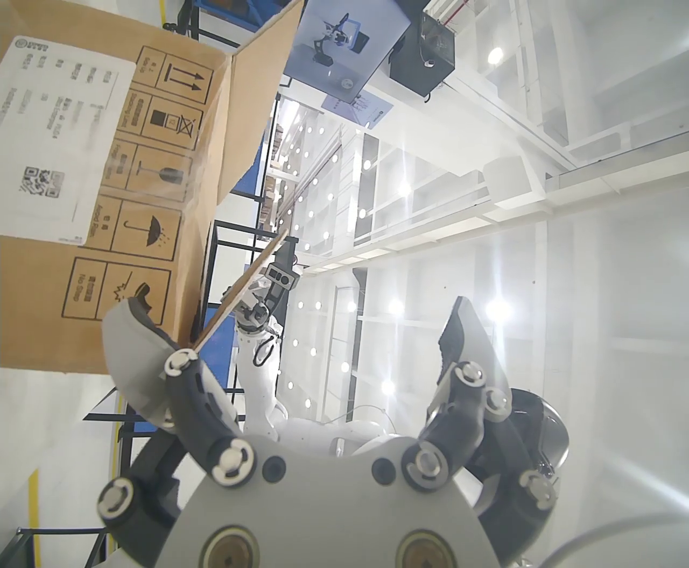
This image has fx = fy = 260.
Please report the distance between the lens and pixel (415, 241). roughly 5.51 metres
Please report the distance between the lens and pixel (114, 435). roughly 2.41 metres
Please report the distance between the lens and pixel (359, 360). roughly 6.06 metres
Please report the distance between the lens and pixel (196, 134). roughly 0.17 metres
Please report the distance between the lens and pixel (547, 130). roughly 3.81 metres
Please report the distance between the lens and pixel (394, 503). roughly 0.05 metres
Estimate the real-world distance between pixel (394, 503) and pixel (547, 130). roughly 5.70 metres
